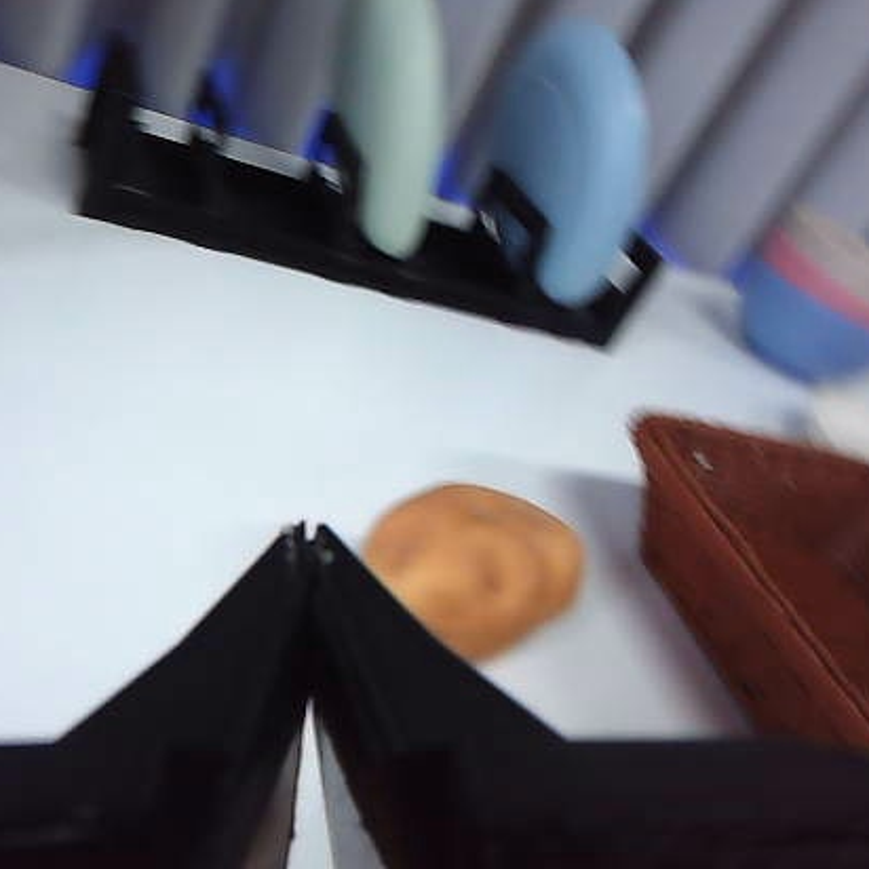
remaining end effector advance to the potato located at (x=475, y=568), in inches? 6.9 in in the pointing direction.
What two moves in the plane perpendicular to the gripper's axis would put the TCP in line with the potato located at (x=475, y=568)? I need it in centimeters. Move 5.9 cm to the right and 11.3 cm down.
